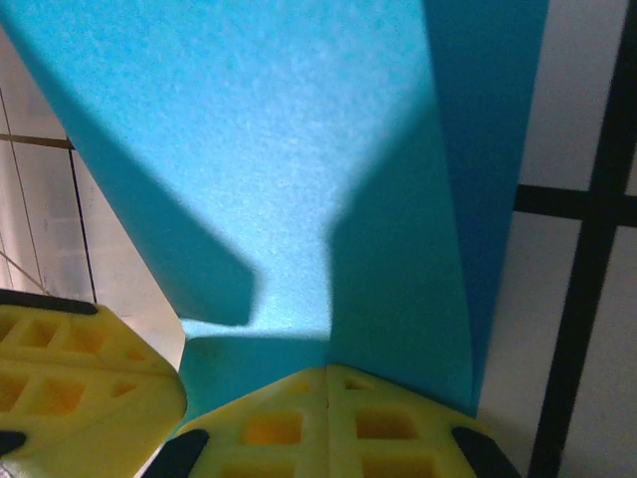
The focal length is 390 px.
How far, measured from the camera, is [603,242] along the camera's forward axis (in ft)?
0.172

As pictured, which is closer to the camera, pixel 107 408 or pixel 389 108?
pixel 389 108

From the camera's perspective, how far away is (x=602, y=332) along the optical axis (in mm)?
55

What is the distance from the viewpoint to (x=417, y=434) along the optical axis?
6.5 centimetres

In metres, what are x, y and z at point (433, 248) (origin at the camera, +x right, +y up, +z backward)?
(0.019, -0.001, -0.065)

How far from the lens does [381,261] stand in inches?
2.81

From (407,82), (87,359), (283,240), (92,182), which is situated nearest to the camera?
(407,82)

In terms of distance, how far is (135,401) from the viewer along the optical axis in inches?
3.95

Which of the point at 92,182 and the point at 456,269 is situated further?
the point at 92,182

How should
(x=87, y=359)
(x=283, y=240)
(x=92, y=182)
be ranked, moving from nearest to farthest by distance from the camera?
(x=283, y=240)
(x=87, y=359)
(x=92, y=182)

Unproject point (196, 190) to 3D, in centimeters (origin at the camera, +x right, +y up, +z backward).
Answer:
(-2.9, 1.2, -9.3)

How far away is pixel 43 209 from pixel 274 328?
201mm

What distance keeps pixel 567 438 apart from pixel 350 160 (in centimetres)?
5.7

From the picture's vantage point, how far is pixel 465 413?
0.234 ft

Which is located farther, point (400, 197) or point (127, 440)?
point (127, 440)

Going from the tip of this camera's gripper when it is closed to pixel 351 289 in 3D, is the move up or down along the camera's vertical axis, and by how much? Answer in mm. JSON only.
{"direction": "up", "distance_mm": 25}

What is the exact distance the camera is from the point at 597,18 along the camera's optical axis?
4.8 centimetres

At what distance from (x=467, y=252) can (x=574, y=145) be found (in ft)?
0.068

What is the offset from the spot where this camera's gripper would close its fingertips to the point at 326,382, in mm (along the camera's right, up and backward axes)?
(0, 6, 13)

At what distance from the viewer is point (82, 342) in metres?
0.116

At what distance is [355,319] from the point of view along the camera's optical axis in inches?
3.15

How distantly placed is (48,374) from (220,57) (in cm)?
8.9

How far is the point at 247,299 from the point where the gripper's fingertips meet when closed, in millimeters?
29

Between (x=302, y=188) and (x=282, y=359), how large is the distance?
1.89 inches

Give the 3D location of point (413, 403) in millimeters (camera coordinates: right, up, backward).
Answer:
(17, -29, -71)

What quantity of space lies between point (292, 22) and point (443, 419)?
0.070 m

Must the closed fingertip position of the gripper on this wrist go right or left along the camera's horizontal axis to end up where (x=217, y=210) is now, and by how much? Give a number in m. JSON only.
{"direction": "left", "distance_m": 0.026}
